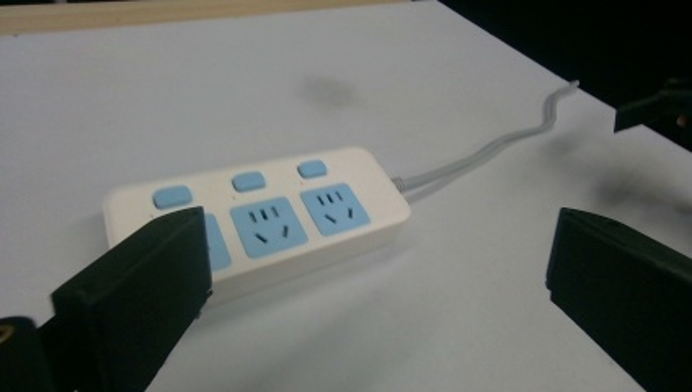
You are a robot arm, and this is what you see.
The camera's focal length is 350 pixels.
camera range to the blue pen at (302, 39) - Not visible.
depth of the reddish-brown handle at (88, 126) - Not in view.
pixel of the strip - (270, 216)
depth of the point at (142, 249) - 66 mm.
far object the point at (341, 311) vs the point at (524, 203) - The point at (524, 203).
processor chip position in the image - Can't see any processor chip.
